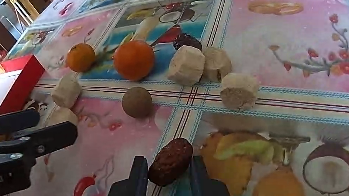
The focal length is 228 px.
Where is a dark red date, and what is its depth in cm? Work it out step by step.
Location: (171, 162)
Endpoints: (154, 183), (189, 142)
Size in the image = √((189 − 154)² + (183 − 142)²) = 54 px
Actual size ≈ 2.9 cm
Distance from the camera = focal length × actual size ÷ size in the image = 228 × 2.9 ÷ 54 = 12.2 cm
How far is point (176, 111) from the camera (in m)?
0.156
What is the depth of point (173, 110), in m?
0.158
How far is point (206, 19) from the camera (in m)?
0.205
